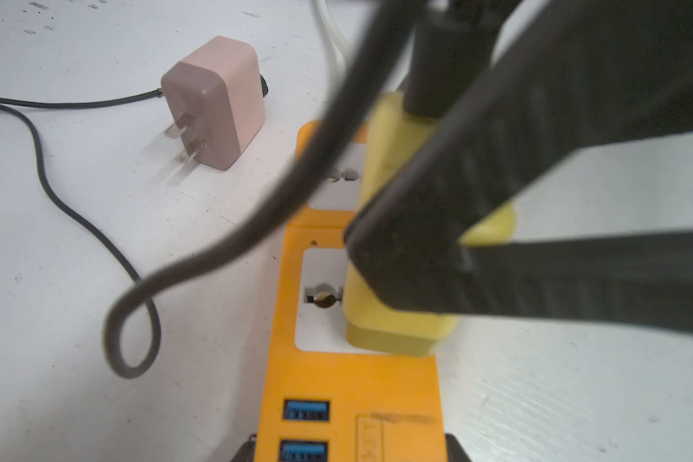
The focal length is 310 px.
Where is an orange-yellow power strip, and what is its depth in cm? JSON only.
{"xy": [351, 456], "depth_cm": 8.1}
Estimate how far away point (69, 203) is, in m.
0.169
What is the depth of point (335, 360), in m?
0.094
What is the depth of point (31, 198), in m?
0.171
